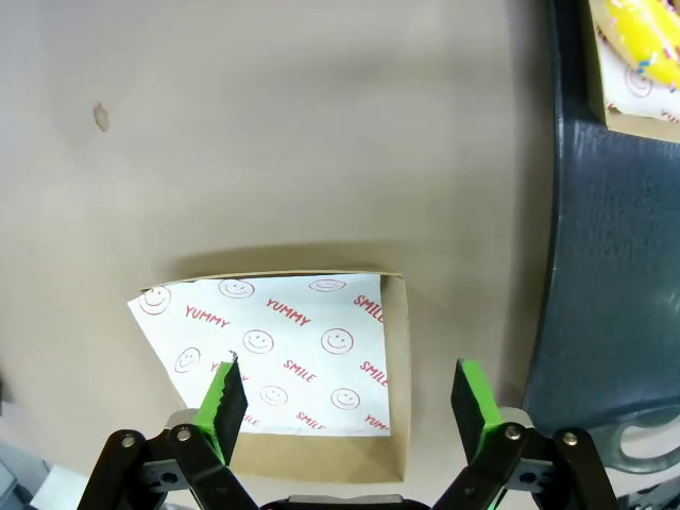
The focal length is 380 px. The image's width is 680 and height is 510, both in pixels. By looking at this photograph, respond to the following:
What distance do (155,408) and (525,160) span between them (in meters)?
0.294

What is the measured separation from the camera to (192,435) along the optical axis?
9.0cm

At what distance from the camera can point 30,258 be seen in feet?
0.718

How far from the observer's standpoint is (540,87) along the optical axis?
0.150 m

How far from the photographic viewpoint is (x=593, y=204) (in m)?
0.160

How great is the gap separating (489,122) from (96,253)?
0.236 meters

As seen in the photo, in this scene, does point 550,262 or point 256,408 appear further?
point 256,408

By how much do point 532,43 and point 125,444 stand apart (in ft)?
0.713

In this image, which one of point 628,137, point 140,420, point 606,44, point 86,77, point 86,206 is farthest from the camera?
point 140,420

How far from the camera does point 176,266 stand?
20.6cm

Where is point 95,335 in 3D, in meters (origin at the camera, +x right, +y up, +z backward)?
(-0.178, -0.052, -0.237)

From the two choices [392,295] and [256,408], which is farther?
[256,408]

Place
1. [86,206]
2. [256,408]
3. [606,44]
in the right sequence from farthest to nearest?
[256,408]
[86,206]
[606,44]

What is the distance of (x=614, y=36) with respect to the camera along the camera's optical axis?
0.354ft

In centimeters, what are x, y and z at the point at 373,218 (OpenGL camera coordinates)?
(1.5, 2.2, -18.4)

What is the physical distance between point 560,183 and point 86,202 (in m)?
0.261

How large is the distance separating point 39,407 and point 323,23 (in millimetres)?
425

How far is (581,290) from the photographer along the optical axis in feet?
0.584

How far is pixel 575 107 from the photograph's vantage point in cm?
14.4

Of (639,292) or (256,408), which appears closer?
(639,292)

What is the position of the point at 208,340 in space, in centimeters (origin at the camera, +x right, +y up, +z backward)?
(-7.4, -4.3, -20.3)

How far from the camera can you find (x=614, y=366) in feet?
0.638

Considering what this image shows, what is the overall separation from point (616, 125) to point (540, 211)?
62 mm
